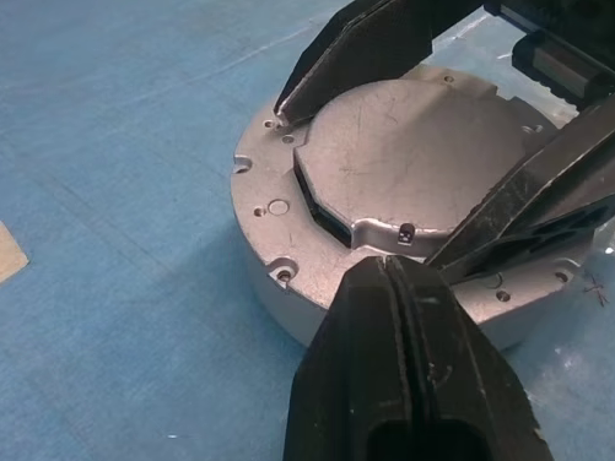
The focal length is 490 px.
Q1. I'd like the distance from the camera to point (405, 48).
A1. 0.136 meters

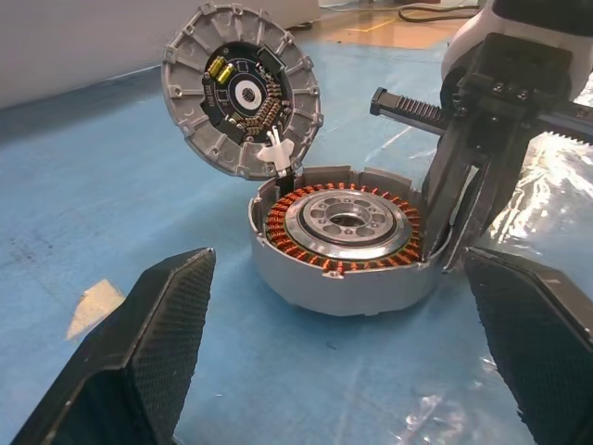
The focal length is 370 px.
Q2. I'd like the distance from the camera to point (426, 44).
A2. 0.602 meters

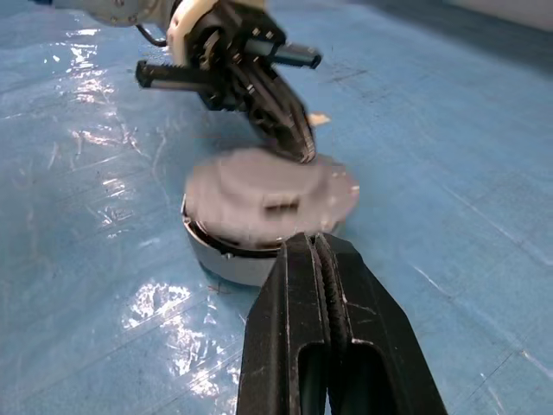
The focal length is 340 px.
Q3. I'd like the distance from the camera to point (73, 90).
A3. 0.353 meters

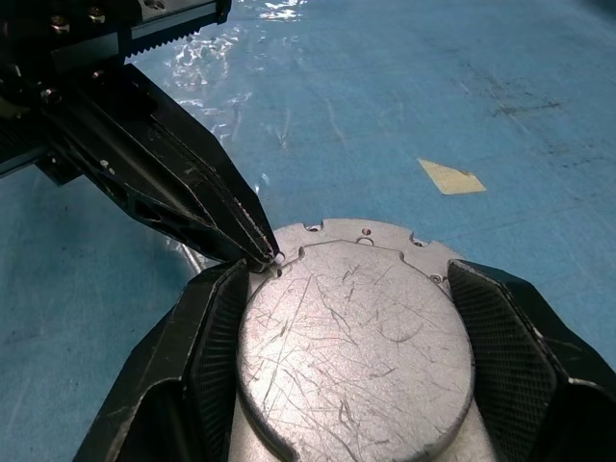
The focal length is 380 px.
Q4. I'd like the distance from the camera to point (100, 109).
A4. 0.099 meters

